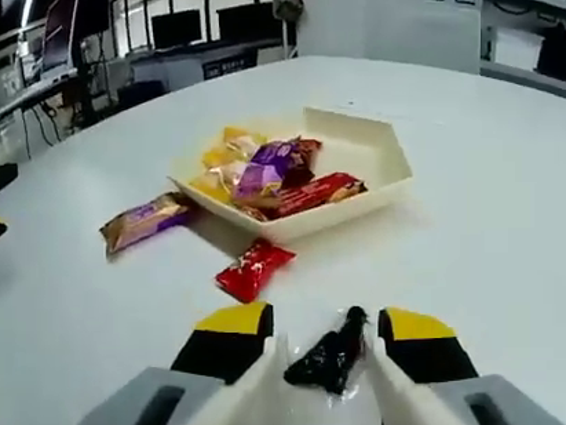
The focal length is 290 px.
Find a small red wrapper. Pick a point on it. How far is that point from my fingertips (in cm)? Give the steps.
Where the fingertips would meet: at (345, 295), depth: about 12.8 cm
Small red wrapper: at (247, 275), depth: about 16.0 cm
Forward = object depth - fingertip depth = 16.0 - 12.8 = 3.2 cm
Right of the fingertips: about -5.5 cm
Down from the fingertips: about 0.2 cm
Distance = sqrt(forward^2 + right^2 + down^2) = sqrt(3.2^2 + (-5.5)^2 + 0.2^2) = 6.4 cm
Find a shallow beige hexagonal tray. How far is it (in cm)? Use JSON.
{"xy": [361, 146], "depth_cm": 31.9}
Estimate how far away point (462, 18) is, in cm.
93.2
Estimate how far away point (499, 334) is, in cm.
12.3
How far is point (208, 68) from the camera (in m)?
2.019
